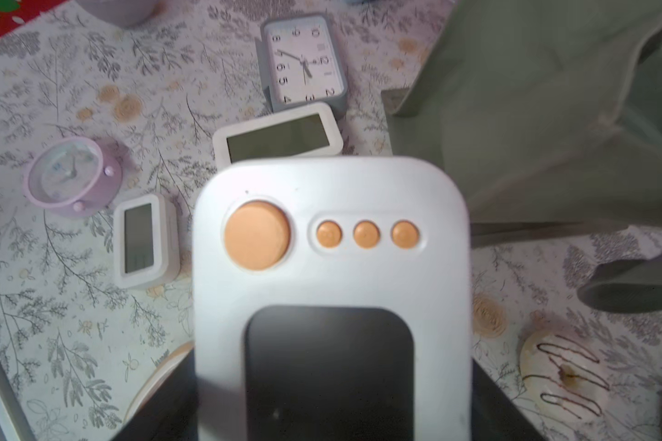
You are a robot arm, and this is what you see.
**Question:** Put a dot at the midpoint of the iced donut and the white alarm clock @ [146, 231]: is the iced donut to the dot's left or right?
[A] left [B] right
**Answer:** B

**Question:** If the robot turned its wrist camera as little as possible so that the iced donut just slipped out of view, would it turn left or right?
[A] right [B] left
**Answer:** B

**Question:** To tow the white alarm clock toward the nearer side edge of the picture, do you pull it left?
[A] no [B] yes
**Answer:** B

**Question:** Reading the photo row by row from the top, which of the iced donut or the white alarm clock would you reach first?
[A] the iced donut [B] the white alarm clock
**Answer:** B

